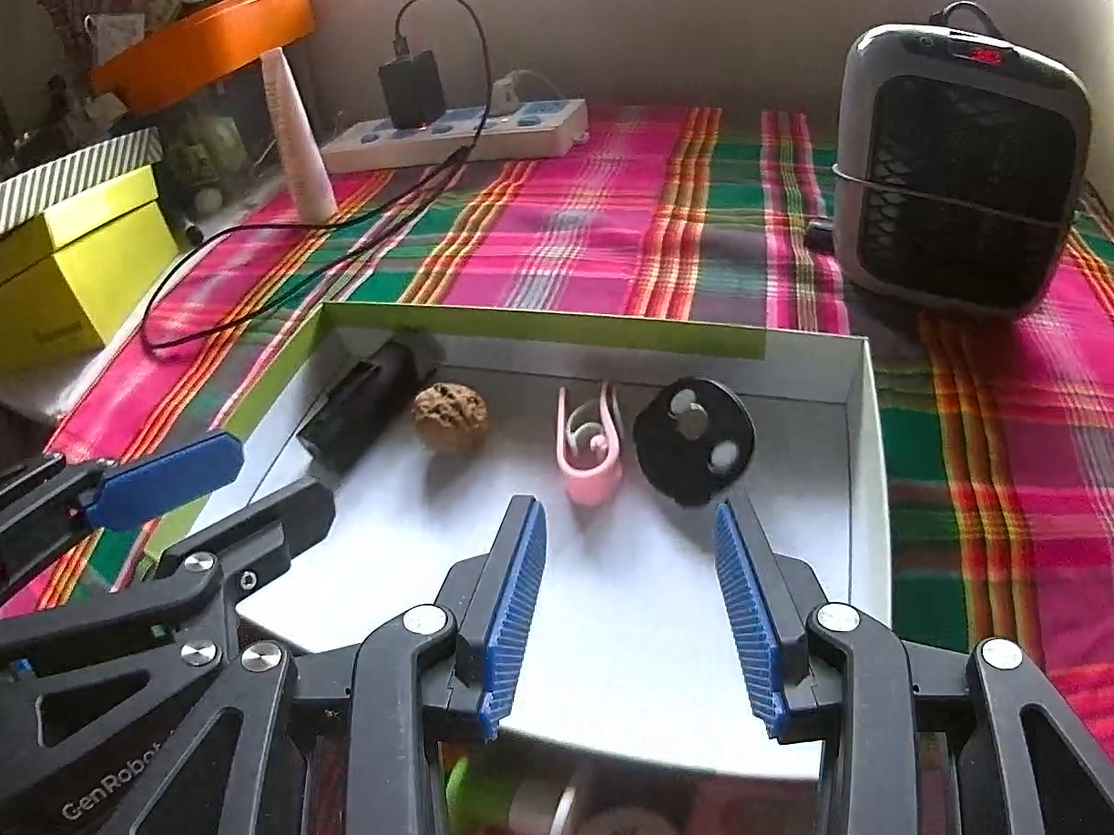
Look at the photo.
Q: For the black round disc, is its width over 5.2 cm? Format: JSON
A: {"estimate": false}
Q: Work out how far the walnut is from the camera's viewpoint. In centimeters, please. Format: JSON
A: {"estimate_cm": 20.1}
Q: Give an estimate of the distance between the walnut at (448, 405) and the pink clip at (588, 442). In centimeters, please. Format: JSON
A: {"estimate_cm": 5.4}
Q: In this picture, how far from the camera is the grey heater (centimeters)? Format: JSON
A: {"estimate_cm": 19.3}
Q: Give the 3D distance separating the black round disc at (695, 442) and the grey heater at (961, 170). In centimeters, please. Format: JSON
A: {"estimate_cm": 15.9}
